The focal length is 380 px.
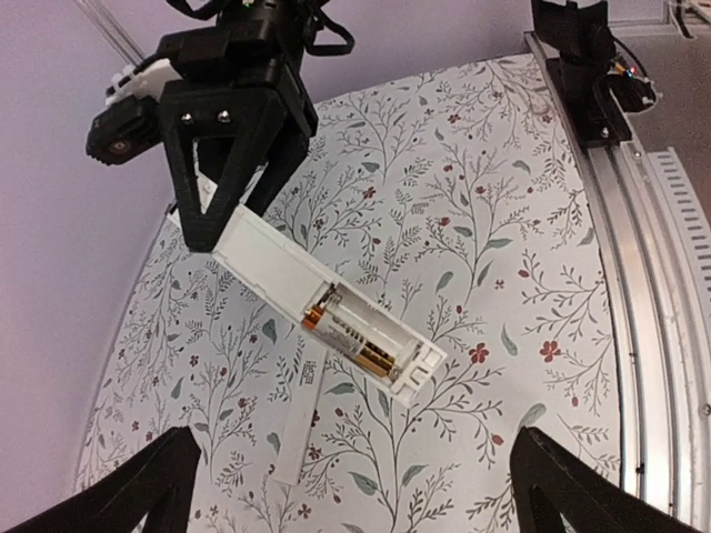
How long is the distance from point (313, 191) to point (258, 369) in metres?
0.256

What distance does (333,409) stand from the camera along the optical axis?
0.343 meters

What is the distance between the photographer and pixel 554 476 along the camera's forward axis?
69 mm

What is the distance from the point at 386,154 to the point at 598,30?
0.316 m

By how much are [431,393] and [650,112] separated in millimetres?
430

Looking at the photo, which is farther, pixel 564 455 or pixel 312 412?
pixel 312 412

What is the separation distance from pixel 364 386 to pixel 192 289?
0.324 metres

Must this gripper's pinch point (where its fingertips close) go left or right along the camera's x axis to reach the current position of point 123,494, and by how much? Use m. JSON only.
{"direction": "left", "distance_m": 0.047}

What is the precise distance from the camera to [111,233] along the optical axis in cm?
61.4

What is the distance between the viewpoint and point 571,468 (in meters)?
0.067

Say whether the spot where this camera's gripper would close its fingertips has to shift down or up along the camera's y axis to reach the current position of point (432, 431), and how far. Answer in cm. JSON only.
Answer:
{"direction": "down", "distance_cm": 9.1}

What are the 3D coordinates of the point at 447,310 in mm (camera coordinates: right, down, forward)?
(89, 47, 348)

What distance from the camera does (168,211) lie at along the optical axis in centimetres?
73.3

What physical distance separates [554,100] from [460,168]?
6.89 inches

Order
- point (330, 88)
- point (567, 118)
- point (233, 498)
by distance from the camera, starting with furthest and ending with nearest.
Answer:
1. point (330, 88)
2. point (567, 118)
3. point (233, 498)

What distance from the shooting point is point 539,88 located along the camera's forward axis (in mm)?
452

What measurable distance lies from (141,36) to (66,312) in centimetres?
57.7

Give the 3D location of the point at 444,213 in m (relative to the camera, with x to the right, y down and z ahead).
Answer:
(0.102, -0.052, 0.408)

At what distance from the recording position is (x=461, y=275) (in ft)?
1.182

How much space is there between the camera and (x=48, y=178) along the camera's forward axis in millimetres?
497

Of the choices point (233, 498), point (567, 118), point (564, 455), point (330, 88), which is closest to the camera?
point (564, 455)

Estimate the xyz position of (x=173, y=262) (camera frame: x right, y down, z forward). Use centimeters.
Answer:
(-30.2, 0.3, 59.4)

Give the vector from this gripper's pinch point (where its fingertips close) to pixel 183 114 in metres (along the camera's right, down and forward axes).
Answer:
(-0.083, -0.124, 0.072)

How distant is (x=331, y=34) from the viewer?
58.3 cm

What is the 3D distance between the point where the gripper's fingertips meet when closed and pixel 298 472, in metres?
0.274

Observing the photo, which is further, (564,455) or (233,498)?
(233,498)

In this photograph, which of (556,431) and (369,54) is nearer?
(556,431)
